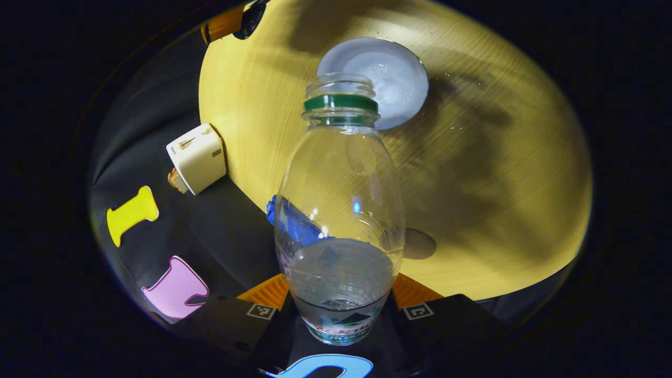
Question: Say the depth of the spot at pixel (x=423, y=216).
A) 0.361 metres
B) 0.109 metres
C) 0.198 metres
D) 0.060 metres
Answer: C

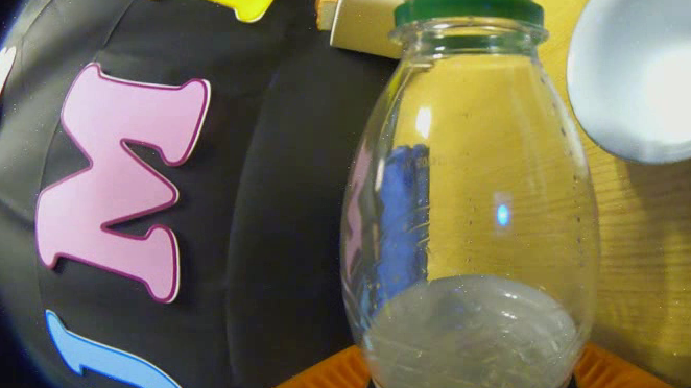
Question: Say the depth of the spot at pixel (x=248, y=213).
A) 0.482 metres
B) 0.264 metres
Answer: A

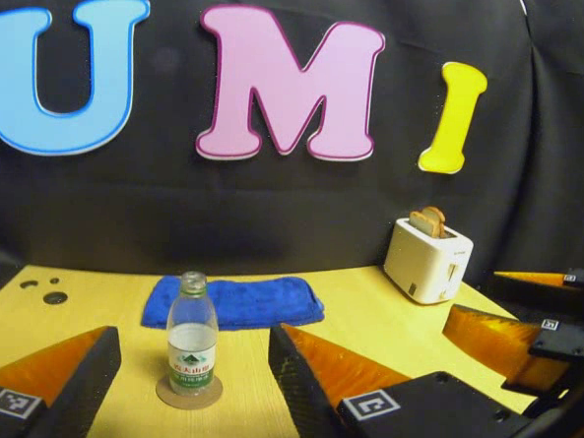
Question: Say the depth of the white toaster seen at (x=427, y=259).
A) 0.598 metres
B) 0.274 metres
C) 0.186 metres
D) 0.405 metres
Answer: A

